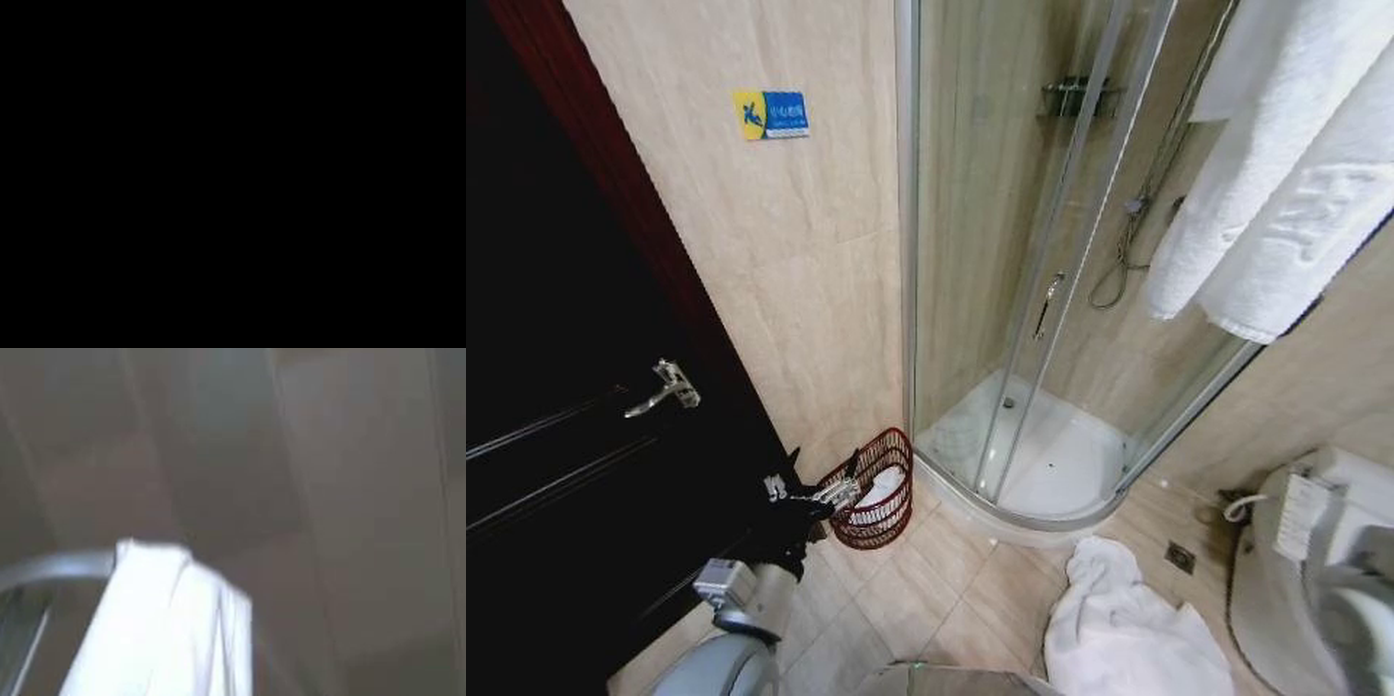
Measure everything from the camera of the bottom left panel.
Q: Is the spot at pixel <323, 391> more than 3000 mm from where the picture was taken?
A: No.
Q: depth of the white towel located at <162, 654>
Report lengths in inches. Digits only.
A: 25.7
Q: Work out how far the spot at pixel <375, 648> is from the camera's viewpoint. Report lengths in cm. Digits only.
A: 134.7
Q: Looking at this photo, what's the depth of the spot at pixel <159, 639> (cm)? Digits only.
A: 67.3
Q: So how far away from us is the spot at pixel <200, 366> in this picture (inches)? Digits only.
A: 43.6
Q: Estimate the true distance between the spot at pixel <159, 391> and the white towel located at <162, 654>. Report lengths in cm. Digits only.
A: 58.8
